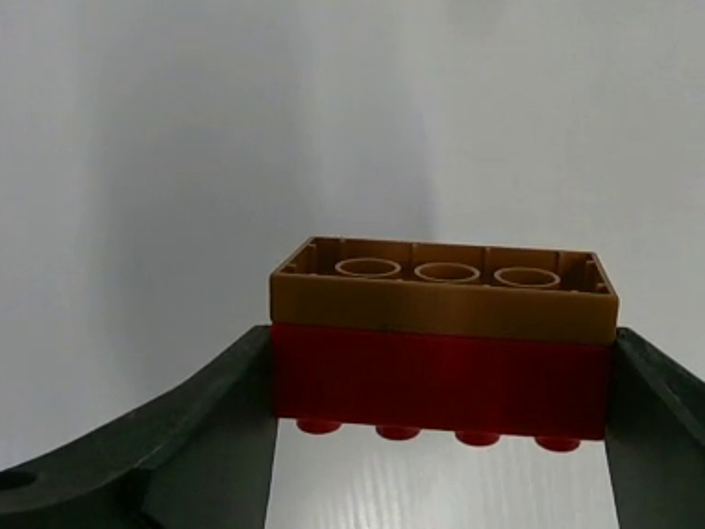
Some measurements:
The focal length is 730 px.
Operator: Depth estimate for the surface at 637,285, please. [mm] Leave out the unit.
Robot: 304
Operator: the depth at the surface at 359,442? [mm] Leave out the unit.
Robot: 291
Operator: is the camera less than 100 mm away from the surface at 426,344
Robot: no
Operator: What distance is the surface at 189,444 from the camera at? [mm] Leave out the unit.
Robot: 96
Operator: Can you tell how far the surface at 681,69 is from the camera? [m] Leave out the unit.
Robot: 0.32
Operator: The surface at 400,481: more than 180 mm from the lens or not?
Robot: yes
